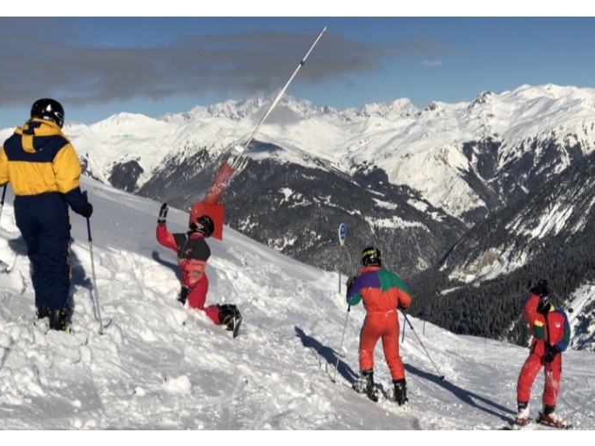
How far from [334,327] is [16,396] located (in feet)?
38.1

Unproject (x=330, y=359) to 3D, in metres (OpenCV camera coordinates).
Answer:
(0.69, 2.84, 15.32)

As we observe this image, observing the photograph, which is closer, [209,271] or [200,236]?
[200,236]

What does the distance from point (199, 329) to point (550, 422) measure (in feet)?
20.5

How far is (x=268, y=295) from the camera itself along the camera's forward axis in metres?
20.2

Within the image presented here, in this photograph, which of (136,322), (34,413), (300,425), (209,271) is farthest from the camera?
(209,271)

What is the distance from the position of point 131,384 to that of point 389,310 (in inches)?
173

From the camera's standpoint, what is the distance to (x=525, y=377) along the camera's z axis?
12.7 meters

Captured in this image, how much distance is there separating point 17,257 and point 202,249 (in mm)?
3387

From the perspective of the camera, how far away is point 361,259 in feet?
39.3

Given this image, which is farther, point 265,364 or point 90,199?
point 90,199

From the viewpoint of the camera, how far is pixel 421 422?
10838 mm

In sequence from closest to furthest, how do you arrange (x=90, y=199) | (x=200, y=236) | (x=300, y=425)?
(x=300, y=425) < (x=200, y=236) < (x=90, y=199)

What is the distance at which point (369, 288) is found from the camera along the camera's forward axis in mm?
11787

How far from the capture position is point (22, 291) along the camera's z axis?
11.6 meters

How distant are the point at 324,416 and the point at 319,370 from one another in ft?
12.0

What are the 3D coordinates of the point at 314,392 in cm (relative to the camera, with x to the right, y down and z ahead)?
(26, 252, 1093)

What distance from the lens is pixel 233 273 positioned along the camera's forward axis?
20.5m

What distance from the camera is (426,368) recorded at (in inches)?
758

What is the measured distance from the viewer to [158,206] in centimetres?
3131

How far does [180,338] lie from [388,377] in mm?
4998

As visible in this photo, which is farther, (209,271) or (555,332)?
(209,271)

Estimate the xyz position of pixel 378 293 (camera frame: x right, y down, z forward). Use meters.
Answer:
(1.30, 1.14, 11.78)
